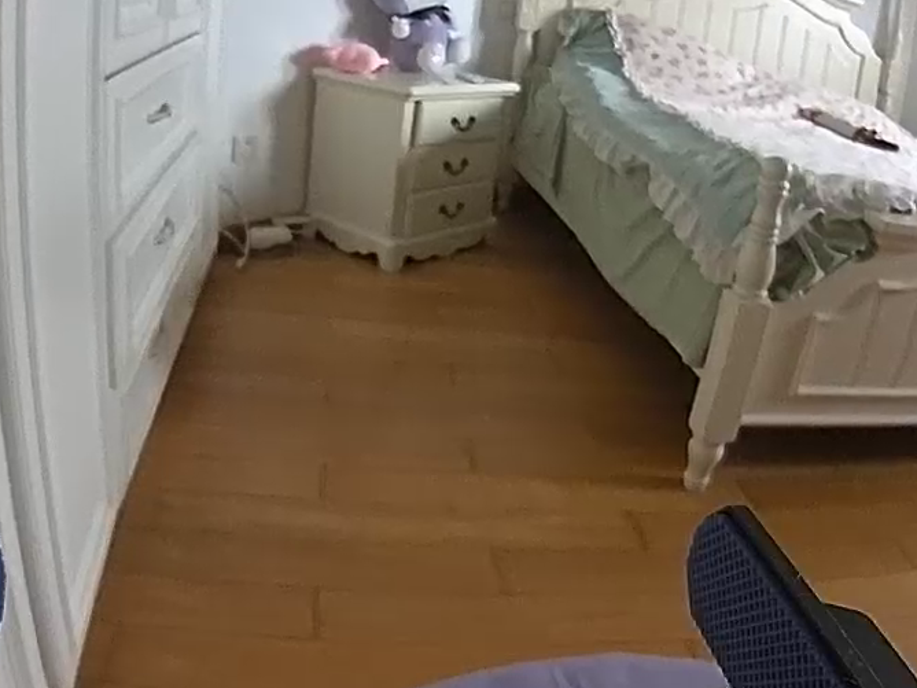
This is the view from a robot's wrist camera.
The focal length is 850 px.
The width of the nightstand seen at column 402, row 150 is 0.64 metres.
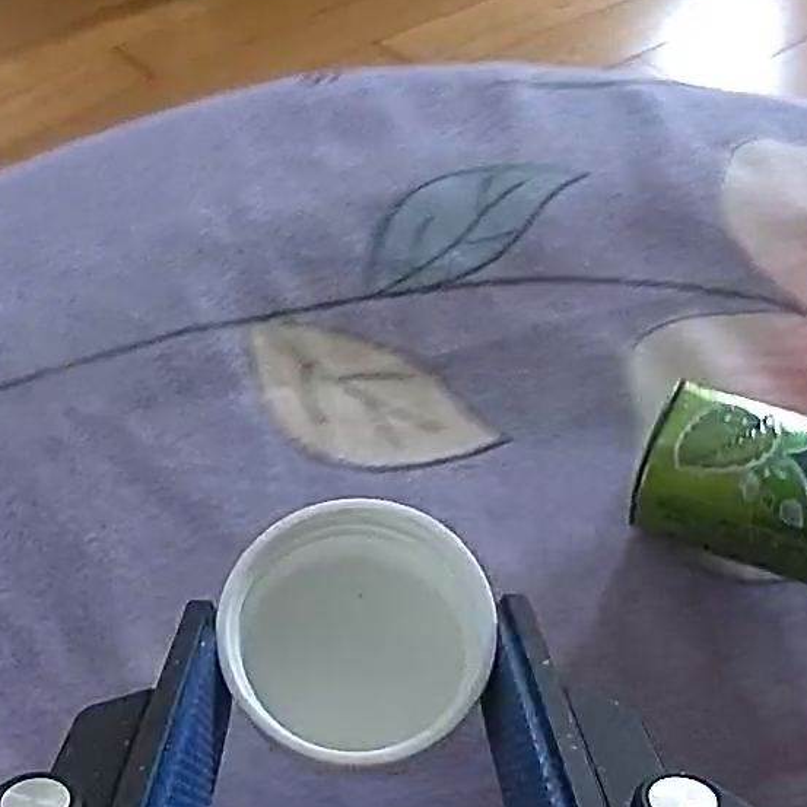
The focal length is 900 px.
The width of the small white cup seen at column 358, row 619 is 0.03 metres.
